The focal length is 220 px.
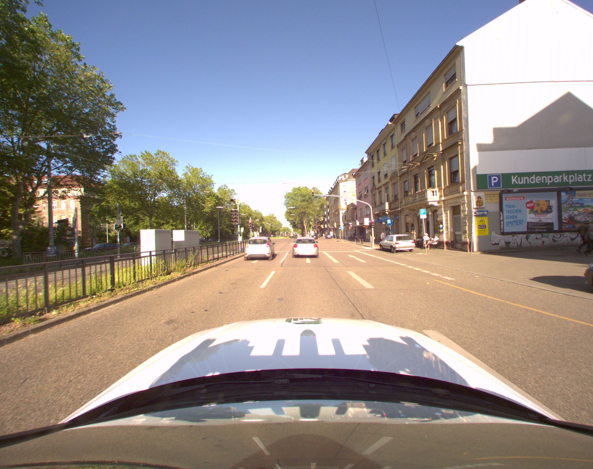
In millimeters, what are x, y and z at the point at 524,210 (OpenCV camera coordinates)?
(14946, -1516, 14804)

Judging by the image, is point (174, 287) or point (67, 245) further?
point (67, 245)

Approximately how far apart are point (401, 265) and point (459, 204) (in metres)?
8.90

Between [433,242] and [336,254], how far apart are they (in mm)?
8011

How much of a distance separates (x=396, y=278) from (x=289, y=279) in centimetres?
376

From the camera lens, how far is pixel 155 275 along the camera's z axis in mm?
7041

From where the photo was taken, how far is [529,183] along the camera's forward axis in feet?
48.7

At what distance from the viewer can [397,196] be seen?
2680 cm

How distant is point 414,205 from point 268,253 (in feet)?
48.9

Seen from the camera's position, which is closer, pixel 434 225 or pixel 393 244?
pixel 393 244

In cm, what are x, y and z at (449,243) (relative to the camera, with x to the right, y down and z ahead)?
(1156, 79, 1726)

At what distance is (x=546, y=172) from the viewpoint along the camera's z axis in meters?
14.8

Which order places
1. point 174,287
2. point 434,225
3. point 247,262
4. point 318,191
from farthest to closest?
1. point 318,191
2. point 434,225
3. point 247,262
4. point 174,287

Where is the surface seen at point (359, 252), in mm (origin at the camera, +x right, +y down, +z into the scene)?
(5173, 1642, 19443)

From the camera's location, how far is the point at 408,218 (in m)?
22.3

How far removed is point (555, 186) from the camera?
14.9 meters

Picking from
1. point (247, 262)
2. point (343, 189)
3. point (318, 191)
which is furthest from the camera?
point (318, 191)

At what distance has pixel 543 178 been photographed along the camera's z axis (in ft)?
48.7

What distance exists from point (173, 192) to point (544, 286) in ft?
158

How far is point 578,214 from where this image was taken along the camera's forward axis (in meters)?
14.8

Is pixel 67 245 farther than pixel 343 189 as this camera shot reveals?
No

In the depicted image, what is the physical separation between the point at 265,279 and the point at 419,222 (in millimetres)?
19617

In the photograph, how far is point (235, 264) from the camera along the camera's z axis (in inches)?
465
